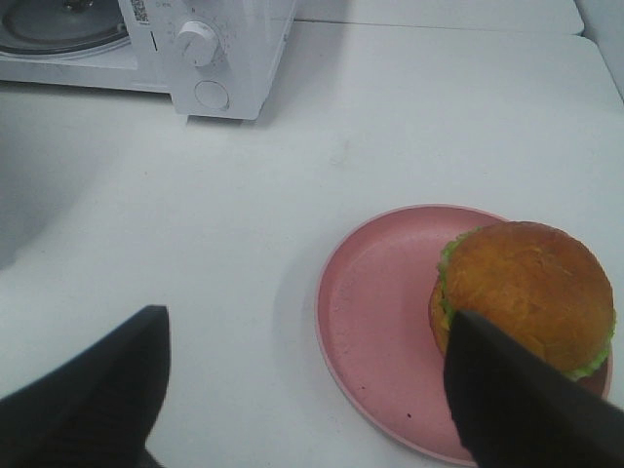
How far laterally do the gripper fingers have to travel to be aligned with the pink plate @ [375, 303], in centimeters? Right 5.0 centimeters.
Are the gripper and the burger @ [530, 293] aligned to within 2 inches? No.
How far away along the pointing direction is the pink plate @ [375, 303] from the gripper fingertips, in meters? 0.239 meters.
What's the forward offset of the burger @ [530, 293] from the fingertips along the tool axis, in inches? 5.2 inches.
